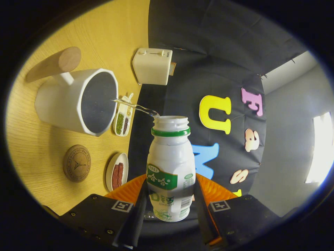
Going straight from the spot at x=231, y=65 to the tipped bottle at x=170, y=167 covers 1405 mm.
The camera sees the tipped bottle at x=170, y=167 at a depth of 93 mm.
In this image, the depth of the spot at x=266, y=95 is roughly 978 mm.
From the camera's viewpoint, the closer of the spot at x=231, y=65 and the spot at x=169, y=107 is the spot at x=169, y=107.
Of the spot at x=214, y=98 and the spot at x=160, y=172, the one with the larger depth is the spot at x=214, y=98.
